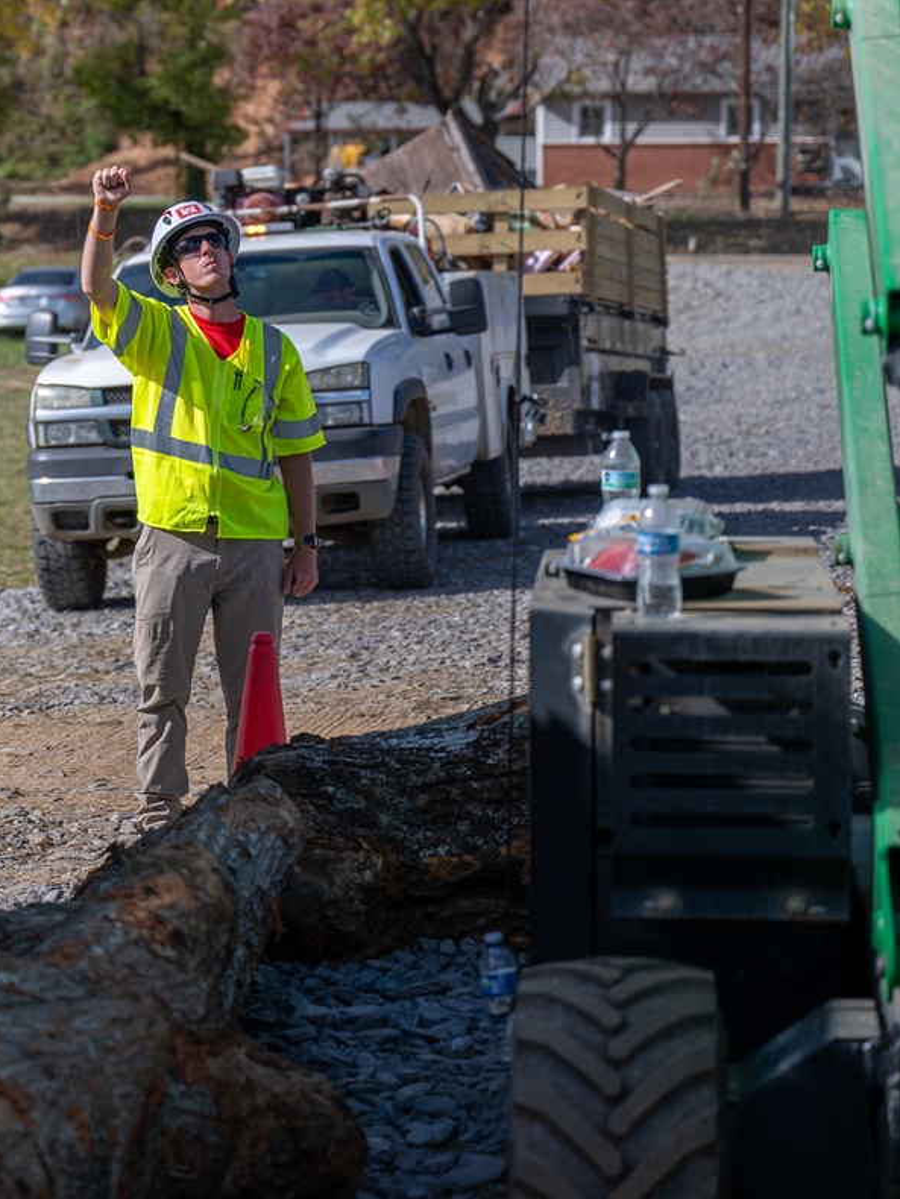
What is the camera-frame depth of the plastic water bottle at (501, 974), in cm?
935.2
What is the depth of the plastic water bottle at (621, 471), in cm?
971.9
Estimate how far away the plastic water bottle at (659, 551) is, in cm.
876.6
